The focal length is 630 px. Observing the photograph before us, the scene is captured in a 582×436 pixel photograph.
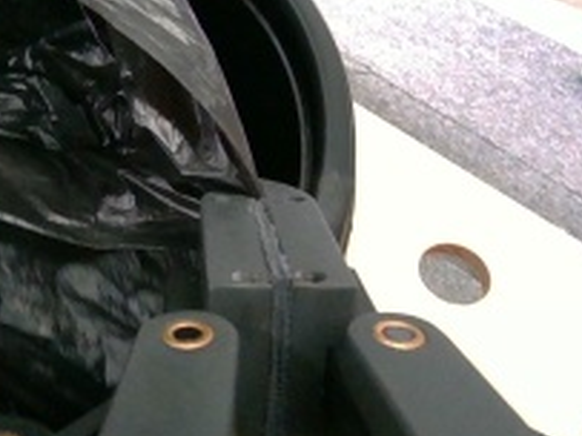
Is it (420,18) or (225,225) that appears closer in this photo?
(225,225)

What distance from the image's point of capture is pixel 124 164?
0.438 ft

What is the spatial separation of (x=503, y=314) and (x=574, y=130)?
1.135 m

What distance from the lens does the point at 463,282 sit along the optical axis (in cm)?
45.9

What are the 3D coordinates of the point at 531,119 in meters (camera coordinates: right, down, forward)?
(0.519, -0.219, 1.451)

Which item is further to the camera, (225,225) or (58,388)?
(58,388)

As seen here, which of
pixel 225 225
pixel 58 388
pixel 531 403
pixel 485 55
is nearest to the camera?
pixel 225 225

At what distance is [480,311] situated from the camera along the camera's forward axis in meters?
0.445

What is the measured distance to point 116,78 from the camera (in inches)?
5.21

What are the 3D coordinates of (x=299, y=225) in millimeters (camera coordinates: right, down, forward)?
(1, 1, 103)

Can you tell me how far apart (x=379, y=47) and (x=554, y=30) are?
45.1 centimetres

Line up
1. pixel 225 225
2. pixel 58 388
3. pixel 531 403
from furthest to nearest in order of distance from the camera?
pixel 531 403, pixel 58 388, pixel 225 225

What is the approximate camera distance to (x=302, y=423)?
3.36 inches

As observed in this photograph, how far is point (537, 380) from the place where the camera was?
0.423 metres

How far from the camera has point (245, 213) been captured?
10.9 cm

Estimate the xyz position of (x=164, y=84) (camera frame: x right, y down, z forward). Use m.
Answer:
(-0.027, -0.028, 0.128)

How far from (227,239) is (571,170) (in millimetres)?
1421

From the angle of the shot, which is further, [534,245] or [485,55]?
[485,55]

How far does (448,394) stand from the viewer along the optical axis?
65mm

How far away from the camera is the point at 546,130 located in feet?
4.720

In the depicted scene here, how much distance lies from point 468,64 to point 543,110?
194mm

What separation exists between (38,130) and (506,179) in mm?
1308

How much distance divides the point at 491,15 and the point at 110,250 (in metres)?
1.683
